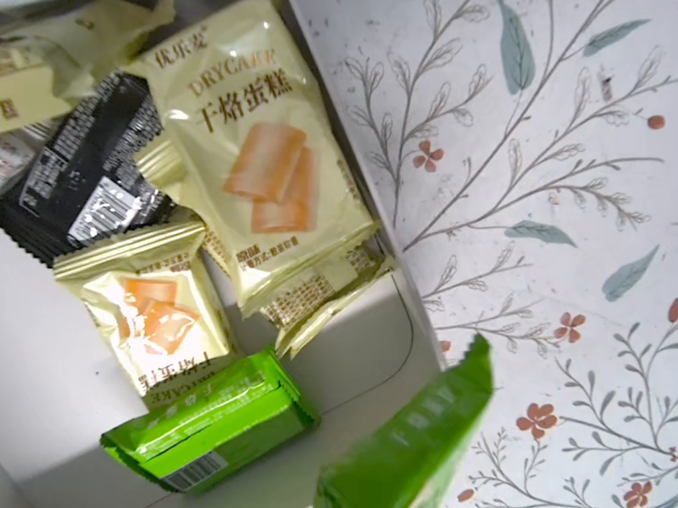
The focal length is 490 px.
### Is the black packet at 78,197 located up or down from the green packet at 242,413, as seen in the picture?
Up

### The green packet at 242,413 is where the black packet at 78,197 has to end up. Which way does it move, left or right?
Right

